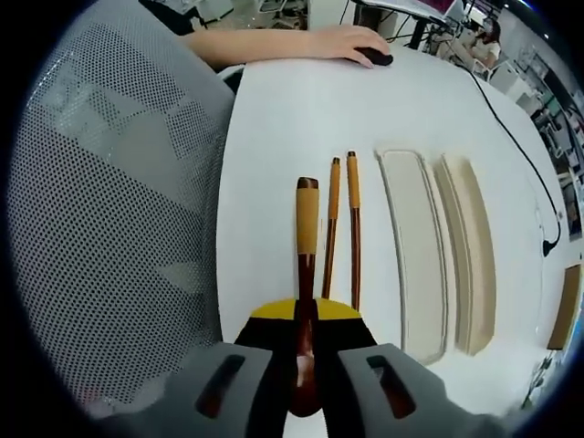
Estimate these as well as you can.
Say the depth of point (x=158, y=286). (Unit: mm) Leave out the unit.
131
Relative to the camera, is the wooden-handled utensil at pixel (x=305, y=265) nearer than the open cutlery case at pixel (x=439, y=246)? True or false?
true
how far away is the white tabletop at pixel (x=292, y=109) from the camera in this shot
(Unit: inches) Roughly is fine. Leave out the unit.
8
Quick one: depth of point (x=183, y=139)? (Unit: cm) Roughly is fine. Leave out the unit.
17
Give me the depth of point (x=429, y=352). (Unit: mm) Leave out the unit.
127
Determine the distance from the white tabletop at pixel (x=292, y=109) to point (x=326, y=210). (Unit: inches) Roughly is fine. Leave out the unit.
5
